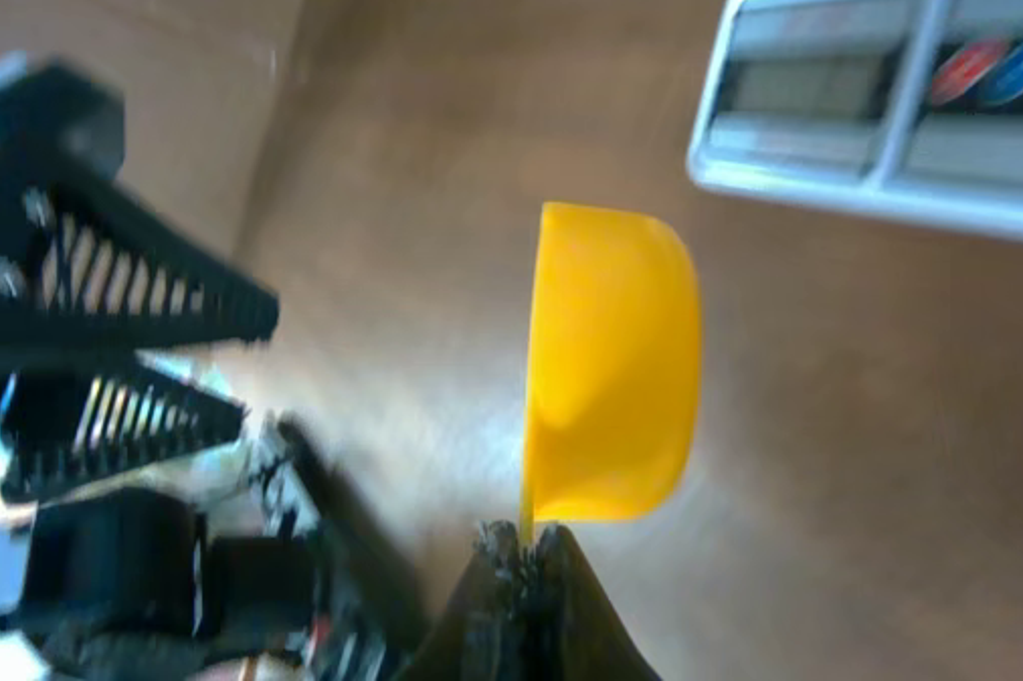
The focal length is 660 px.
- With the gripper opened to 2 inches, will the yellow scoop fit between the fingers? Answer yes or no.
= Yes.
- From the image, estimate how long the yellow scoop really is. Give it in inches.
= 1.9
- Please estimate how far the yellow scoop near 613,378 lies from the scale near 951,93. Give it in inches.
= 5.6
- I want the one farther from the camera, the scale or the yellow scoop.
= scale
